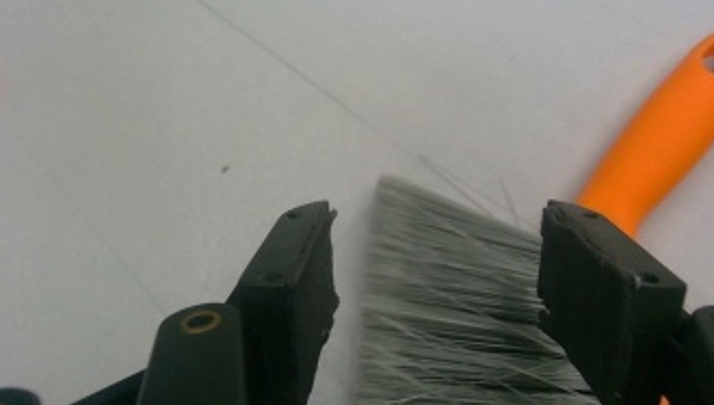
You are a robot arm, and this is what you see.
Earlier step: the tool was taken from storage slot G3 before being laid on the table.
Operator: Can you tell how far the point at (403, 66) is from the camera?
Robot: I'd say 18.4 cm.
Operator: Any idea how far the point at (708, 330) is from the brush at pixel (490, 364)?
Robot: roughly 7.7 cm
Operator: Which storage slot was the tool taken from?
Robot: Slot G3
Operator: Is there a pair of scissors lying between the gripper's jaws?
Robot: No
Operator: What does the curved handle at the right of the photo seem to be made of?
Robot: Smooth plastic
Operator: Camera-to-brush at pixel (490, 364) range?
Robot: Somewhere near 13.0 cm.
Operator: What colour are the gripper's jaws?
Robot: The gripper's jaws are black.
